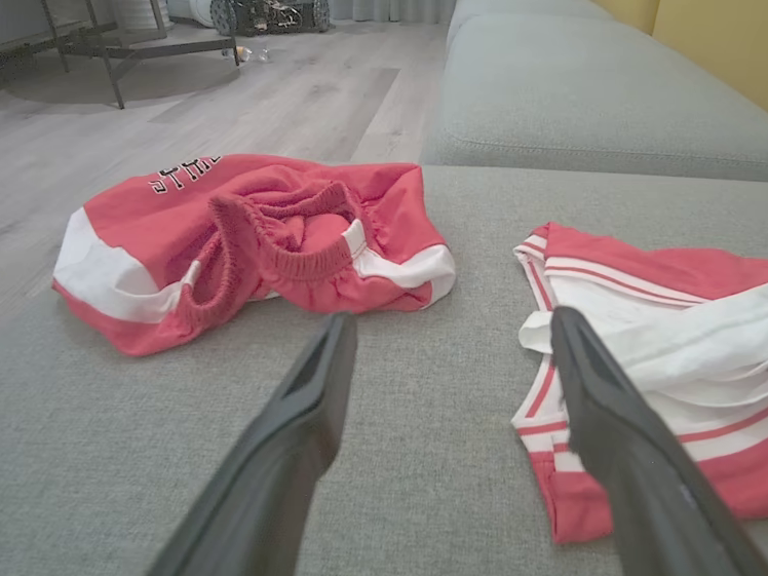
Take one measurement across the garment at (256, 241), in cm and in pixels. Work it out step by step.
True size ≈ 22.3 cm
Edge pixels: (54, 275), (426, 214)
Apparent size = sqrt((426 - 54)^2 + (275 - 214)^2) = 377 px
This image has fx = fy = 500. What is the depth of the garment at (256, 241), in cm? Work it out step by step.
Depth = focal length * true size / apparent size = 500 * 22.3 / 377 = 29.6 cm
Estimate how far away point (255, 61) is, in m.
2.356
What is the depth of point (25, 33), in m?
1.908
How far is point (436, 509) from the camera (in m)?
0.207
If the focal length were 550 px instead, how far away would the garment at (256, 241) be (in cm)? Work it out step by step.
Depth = focal length * true size / apparent size = 550 * 22.3 / 377 = 32.5 cm
